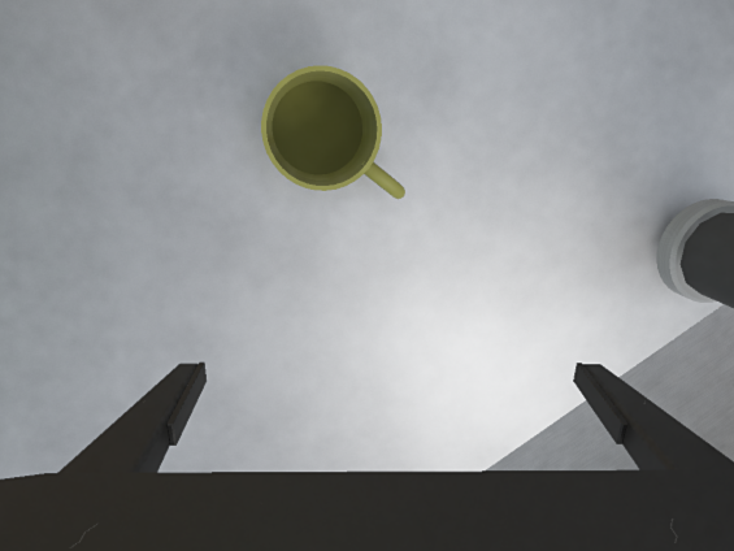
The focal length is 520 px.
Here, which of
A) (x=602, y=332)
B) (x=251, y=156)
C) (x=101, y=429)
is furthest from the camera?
(x=602, y=332)

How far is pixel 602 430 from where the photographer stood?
126.8 centimetres

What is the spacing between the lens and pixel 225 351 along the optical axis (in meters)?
0.435

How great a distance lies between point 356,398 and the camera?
0.462 meters

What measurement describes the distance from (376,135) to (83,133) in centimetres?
21.5

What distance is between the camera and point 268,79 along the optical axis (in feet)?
1.251

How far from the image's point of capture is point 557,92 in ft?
1.346

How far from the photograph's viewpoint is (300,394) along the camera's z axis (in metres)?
0.454

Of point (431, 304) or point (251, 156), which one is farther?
point (431, 304)

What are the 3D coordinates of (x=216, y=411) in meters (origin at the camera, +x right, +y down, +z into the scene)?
(-0.130, 0.117, 0.449)

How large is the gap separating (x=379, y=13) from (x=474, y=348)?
0.925 ft

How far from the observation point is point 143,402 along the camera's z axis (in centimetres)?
11.5

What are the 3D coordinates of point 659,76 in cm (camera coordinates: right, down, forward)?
(23.3, -15.9, 41.7)

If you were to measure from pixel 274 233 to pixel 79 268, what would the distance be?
0.494 feet

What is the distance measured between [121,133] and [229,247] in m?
0.111

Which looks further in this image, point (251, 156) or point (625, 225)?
point (625, 225)

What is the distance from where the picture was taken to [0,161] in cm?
37.4
